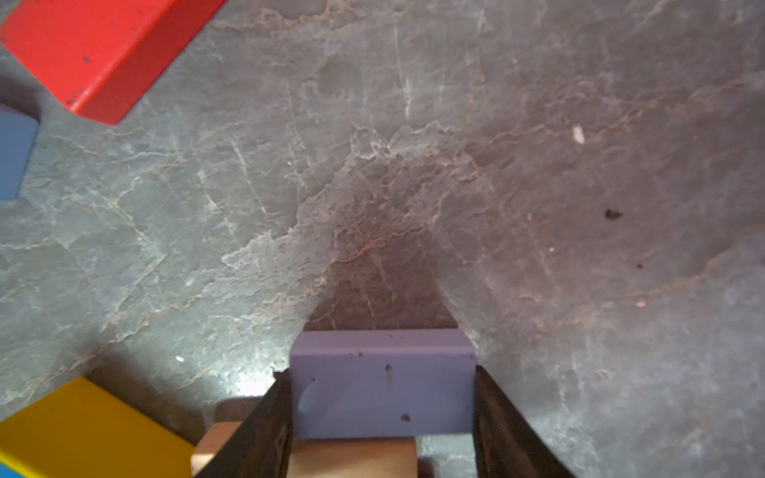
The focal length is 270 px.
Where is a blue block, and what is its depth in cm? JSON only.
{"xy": [375, 382], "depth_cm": 8.6}
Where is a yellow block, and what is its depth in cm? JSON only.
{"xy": [78, 435], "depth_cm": 8.3}
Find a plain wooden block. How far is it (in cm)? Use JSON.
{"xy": [378, 457], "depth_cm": 8.9}
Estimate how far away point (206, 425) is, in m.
0.10
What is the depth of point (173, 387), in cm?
10.1
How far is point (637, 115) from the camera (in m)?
0.10
